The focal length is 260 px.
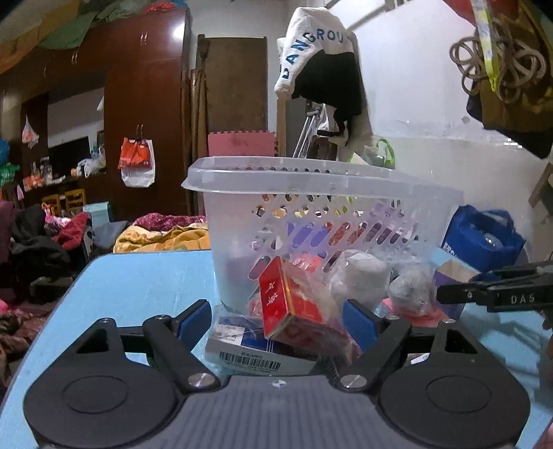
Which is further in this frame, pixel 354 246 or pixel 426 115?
pixel 426 115

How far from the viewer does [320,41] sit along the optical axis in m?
1.015

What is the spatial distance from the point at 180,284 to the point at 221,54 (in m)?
2.918

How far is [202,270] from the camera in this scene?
0.982 feet

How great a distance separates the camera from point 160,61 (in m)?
1.698

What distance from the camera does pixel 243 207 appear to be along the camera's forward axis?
184mm

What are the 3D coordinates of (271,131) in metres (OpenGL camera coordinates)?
(-0.048, 1.287, -2.708)

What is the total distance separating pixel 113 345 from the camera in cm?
6.8

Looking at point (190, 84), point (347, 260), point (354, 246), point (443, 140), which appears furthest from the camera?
point (190, 84)

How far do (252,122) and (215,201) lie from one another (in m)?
2.761

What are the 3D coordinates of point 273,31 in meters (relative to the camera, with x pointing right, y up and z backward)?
(-0.028, 2.441, -2.187)

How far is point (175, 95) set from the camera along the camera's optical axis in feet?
6.163

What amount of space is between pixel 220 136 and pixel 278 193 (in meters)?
2.631

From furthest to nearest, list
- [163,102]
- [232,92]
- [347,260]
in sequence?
[232,92], [163,102], [347,260]

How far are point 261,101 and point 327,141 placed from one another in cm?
141.5

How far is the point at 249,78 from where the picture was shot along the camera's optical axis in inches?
93.78

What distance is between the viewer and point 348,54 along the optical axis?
43.66 inches

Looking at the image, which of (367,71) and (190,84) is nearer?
(367,71)

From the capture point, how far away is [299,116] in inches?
94.76

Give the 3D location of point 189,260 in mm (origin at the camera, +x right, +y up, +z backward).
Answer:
(-112, -20, -321)

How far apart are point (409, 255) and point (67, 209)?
2.823 meters

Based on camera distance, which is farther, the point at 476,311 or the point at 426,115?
the point at 426,115

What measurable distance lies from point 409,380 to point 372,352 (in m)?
0.017
